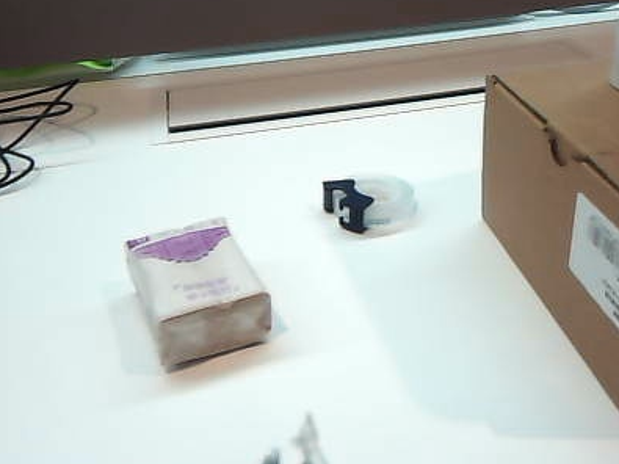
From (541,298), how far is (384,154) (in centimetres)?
18.5

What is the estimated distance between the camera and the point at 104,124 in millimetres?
572

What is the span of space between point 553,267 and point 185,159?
0.930 feet

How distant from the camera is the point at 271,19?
64.7 centimetres

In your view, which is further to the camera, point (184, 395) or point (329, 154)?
point (329, 154)

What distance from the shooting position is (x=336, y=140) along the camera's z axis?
0.521 meters

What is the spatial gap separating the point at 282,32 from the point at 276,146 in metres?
0.183

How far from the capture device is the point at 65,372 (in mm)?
335

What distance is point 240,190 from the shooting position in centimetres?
46.7

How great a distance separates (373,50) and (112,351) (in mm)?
434

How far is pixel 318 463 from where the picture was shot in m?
0.280

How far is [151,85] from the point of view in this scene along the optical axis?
0.637 m

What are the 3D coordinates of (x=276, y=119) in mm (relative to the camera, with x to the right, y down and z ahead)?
(-26, -88, 559)

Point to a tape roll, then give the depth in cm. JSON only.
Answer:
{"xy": [370, 204], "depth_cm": 41.1}

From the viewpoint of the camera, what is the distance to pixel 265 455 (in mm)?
286

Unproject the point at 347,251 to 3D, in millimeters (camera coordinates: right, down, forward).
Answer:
(21, 11, 399)

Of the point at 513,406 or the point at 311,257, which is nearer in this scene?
the point at 513,406

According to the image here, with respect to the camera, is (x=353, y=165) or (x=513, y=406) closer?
(x=513, y=406)
